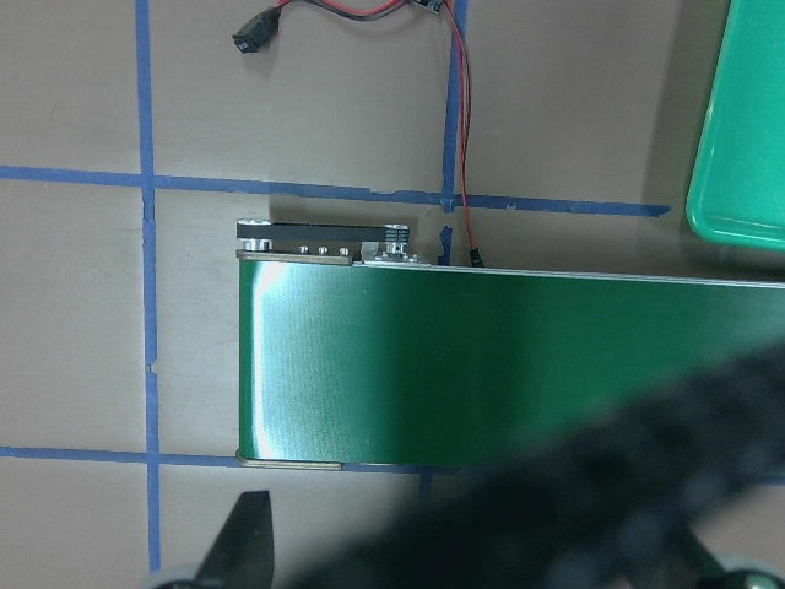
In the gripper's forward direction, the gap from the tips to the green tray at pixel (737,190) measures 0.322 m.
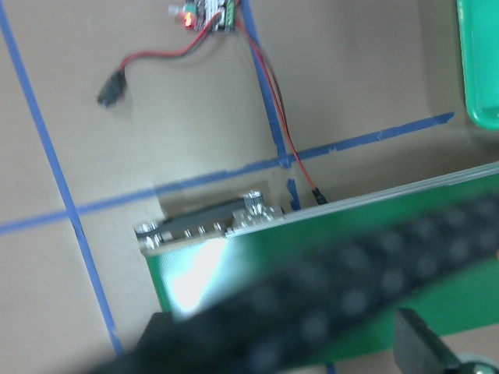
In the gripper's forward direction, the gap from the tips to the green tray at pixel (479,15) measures 0.227 m.
